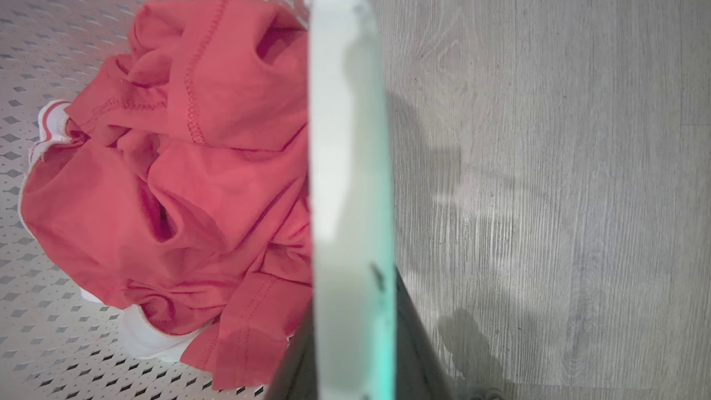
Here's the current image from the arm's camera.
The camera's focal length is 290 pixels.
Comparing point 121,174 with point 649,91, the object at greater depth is point 649,91.
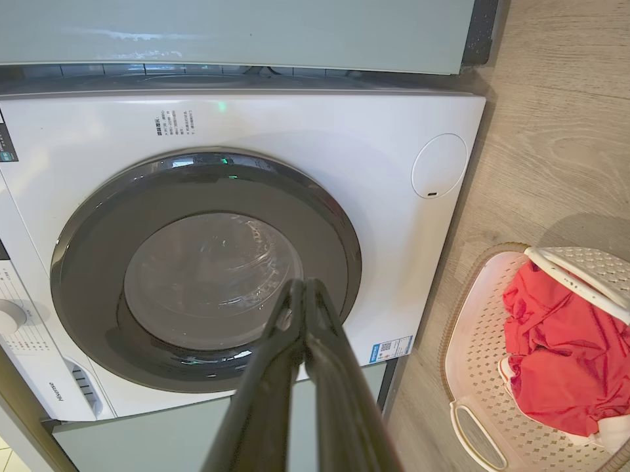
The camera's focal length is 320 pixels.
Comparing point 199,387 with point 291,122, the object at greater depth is point 199,387.
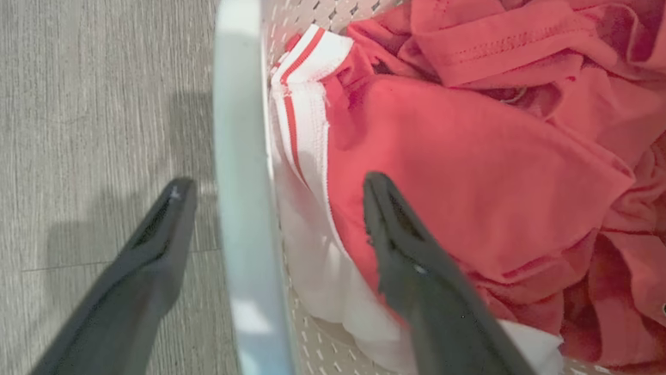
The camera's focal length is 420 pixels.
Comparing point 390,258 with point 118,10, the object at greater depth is point 118,10.
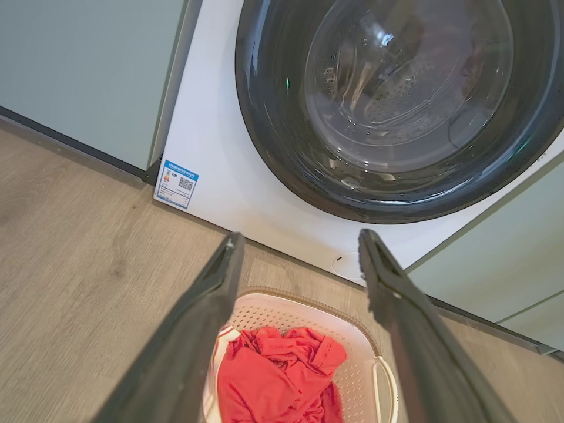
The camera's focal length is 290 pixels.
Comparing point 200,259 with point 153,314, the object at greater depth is point 200,259.
